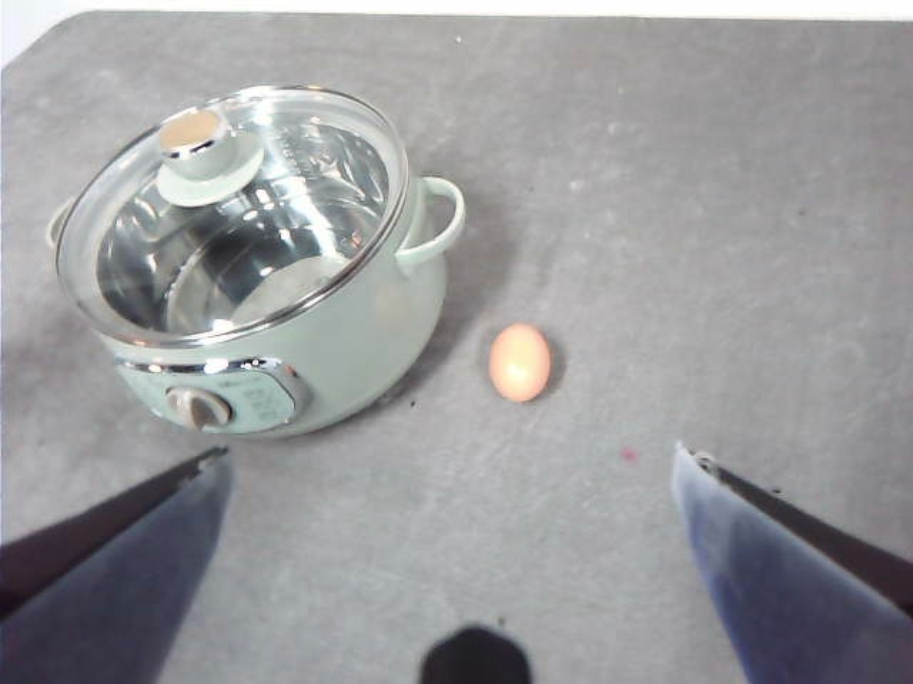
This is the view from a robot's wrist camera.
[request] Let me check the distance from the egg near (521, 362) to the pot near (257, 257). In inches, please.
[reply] 9.3
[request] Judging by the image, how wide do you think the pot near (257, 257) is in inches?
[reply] 8.5
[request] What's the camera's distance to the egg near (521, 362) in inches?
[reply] 17.1
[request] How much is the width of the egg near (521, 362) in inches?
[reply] 1.7
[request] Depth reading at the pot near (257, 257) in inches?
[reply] 20.5
